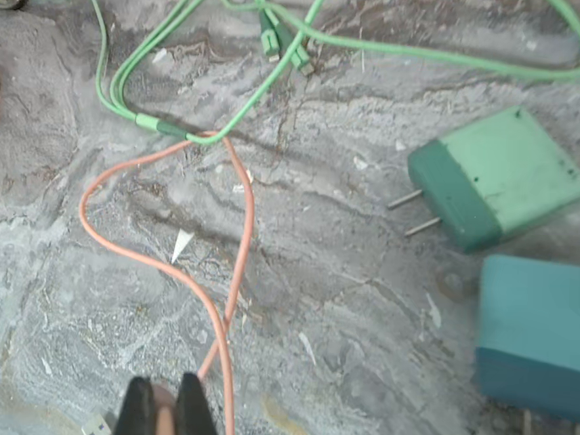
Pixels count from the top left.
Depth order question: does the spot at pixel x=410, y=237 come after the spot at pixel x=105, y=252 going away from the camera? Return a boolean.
False
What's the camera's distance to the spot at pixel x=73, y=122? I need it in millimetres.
About 305 mm
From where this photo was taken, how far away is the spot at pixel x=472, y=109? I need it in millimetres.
About 234 mm
